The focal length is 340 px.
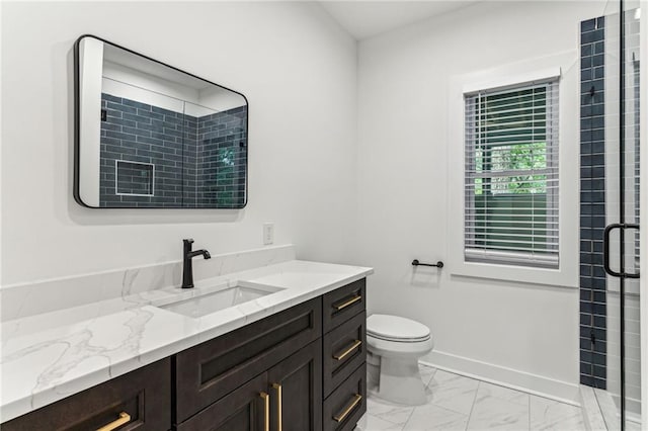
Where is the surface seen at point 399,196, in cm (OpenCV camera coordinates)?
(60, -15, 275)

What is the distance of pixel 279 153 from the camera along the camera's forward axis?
212cm

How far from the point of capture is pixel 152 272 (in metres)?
1.41

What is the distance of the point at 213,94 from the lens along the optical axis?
167 centimetres

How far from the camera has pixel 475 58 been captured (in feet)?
8.10

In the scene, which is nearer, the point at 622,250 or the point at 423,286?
the point at 622,250

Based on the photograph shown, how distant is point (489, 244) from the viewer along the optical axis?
245cm

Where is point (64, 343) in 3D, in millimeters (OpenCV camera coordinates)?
(-653, 322, 864)

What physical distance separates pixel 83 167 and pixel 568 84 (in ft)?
8.64

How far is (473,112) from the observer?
249 centimetres

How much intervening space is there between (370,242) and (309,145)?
101cm

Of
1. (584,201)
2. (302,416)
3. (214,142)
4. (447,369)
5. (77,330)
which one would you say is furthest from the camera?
(447,369)

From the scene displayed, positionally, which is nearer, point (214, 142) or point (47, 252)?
point (47, 252)

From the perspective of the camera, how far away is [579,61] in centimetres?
211

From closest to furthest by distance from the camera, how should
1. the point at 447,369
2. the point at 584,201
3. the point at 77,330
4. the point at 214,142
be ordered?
the point at 77,330, the point at 214,142, the point at 584,201, the point at 447,369

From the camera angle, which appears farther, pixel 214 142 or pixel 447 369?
pixel 447 369

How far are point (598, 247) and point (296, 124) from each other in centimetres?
198

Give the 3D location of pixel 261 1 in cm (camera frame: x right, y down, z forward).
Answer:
(-35, -121, 195)

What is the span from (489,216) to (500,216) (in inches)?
2.8

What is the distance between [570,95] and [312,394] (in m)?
2.28

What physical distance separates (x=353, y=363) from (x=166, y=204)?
46.7 inches

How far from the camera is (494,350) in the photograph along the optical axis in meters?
2.40

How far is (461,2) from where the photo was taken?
2453 mm
